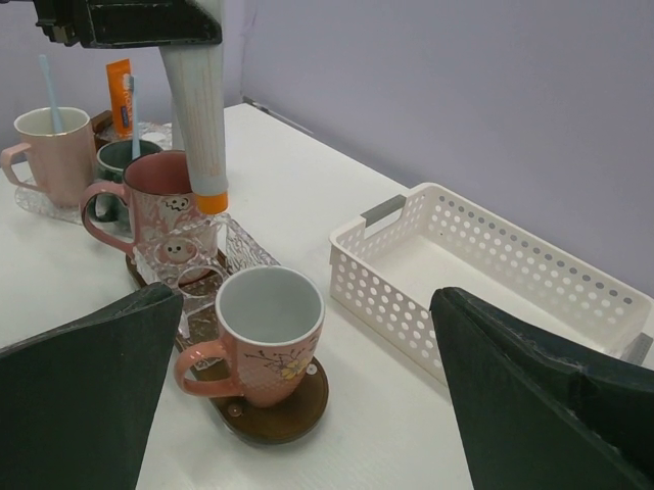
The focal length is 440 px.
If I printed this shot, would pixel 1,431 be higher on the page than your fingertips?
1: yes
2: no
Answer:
2
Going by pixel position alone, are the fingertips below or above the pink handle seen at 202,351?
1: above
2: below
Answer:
1
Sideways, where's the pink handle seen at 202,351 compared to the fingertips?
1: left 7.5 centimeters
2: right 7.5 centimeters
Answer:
1
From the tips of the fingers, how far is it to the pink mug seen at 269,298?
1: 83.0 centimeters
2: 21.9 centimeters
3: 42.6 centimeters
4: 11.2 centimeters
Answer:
2
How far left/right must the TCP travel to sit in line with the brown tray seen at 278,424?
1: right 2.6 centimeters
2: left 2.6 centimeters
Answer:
2
